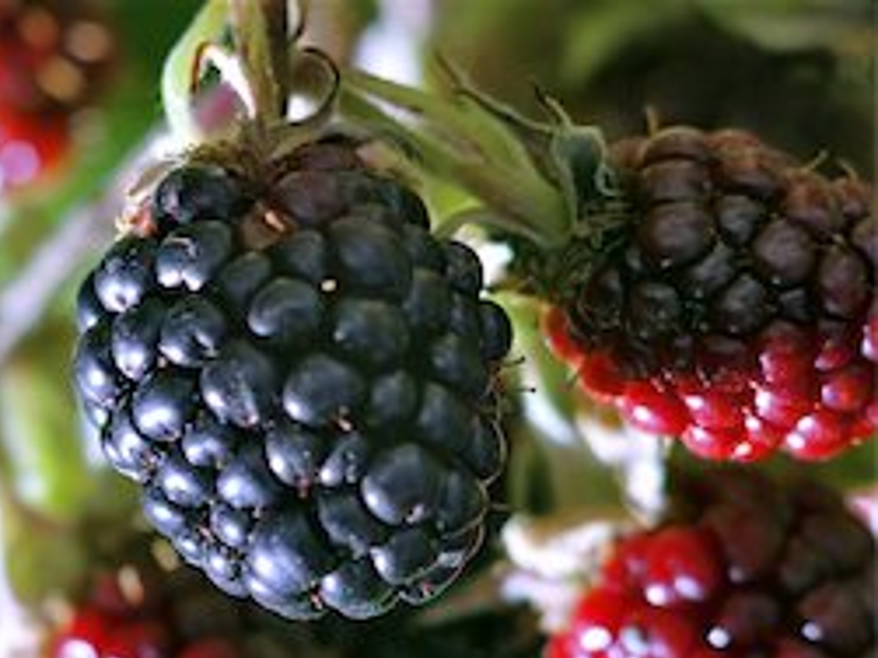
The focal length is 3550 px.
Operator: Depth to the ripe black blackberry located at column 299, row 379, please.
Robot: 15.3 cm
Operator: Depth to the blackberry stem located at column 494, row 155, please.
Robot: 16.8 cm
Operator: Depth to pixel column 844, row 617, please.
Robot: 18.1 cm
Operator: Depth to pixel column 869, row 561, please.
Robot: 18.5 cm
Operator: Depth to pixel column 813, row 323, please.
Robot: 16.9 cm
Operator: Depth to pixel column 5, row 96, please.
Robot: 22.1 cm
